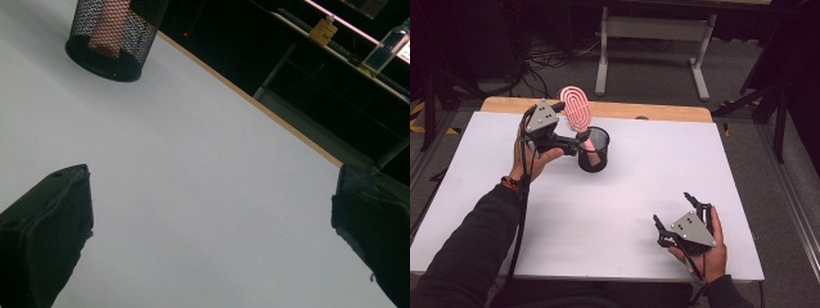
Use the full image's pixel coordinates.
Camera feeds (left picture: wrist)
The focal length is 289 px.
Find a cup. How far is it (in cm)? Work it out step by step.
Position in the image: (107, 40)
Endpoints: (74, 21), (151, 43)
Size in the image = √((151 − 74)² + (43 − 21)²) = 80 px
Real size ≈ 7.4 cm
Distance = focal length × real size / size in the image = 289 × 7.4 / 80 = 26.7 cm
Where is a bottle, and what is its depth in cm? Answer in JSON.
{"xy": [387, 45], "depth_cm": 109.2}
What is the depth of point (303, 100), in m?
1.620
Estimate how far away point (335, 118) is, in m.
1.586
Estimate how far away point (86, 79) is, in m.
0.272
